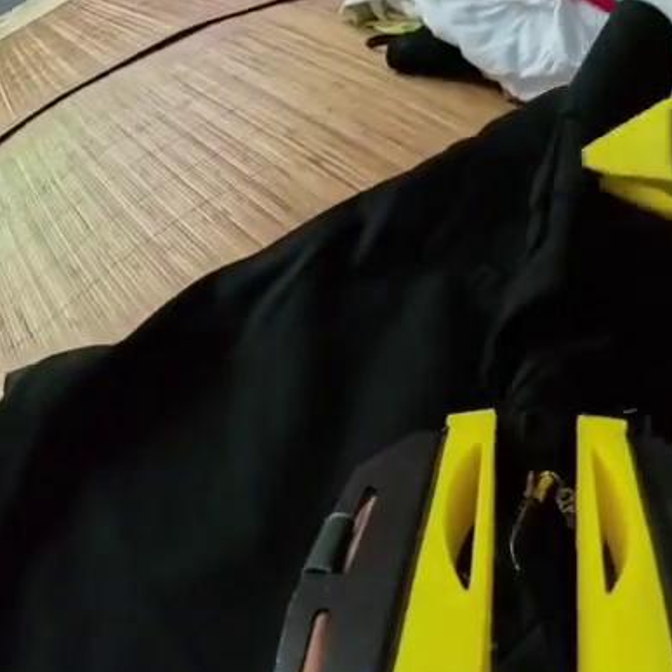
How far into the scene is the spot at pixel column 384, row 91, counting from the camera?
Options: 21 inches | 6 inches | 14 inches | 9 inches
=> 21 inches
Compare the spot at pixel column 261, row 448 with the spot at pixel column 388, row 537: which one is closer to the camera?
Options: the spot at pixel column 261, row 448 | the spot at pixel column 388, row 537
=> the spot at pixel column 388, row 537
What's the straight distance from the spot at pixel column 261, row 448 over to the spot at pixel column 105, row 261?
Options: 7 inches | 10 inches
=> 10 inches
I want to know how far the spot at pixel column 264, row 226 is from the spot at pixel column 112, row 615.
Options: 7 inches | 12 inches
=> 12 inches
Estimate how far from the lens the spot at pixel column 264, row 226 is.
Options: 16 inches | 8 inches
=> 16 inches
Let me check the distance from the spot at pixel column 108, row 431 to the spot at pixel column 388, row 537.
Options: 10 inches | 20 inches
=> 10 inches
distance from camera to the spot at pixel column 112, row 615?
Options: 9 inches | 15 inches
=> 9 inches
